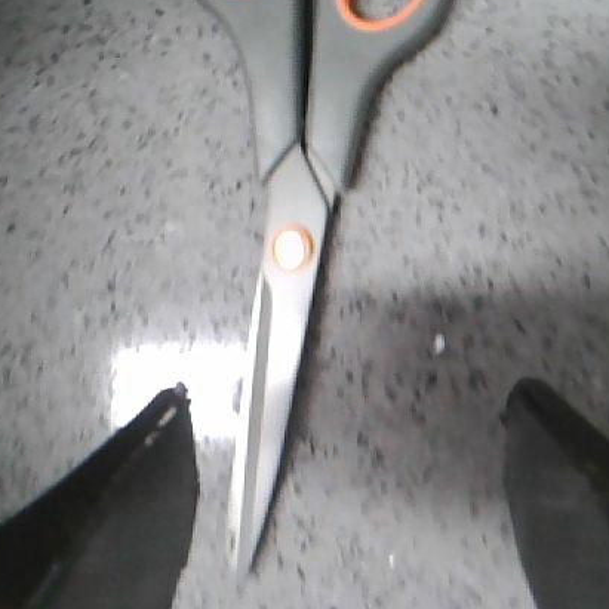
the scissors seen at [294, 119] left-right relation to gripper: Left.
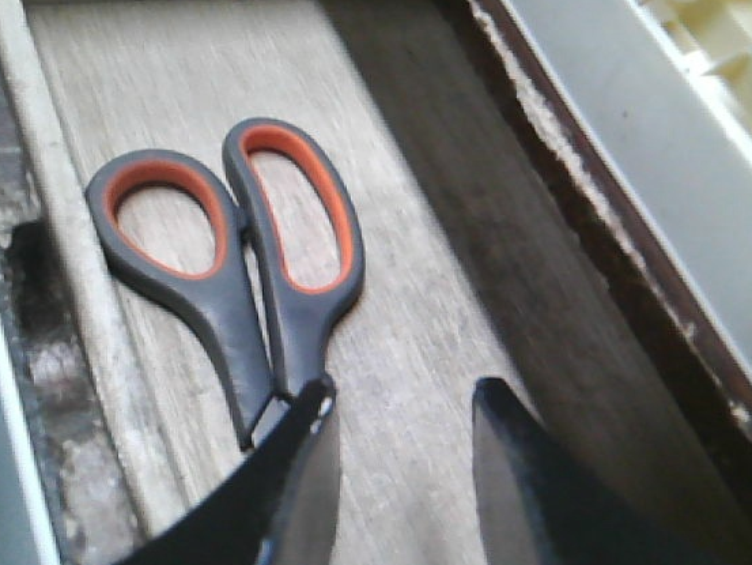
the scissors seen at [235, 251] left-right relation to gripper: Left.
